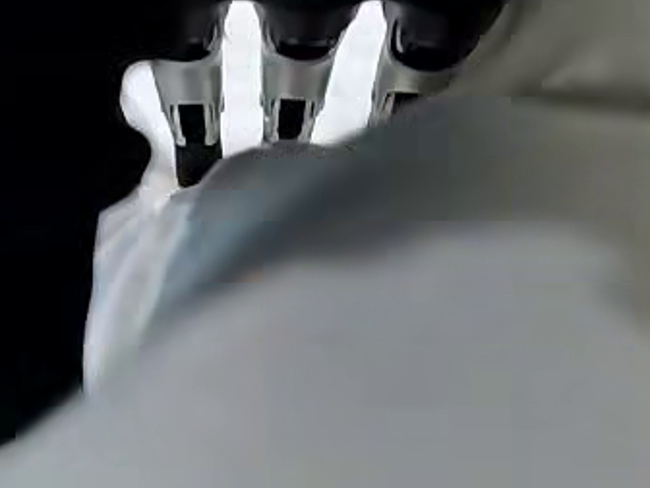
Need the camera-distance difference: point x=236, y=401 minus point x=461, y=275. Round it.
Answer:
-2 cm.
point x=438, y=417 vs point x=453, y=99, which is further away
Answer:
Point x=453, y=99.
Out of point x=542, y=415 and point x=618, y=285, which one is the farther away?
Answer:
Point x=618, y=285.
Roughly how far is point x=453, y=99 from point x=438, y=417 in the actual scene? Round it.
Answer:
7 cm.
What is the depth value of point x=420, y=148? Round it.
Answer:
13 cm.
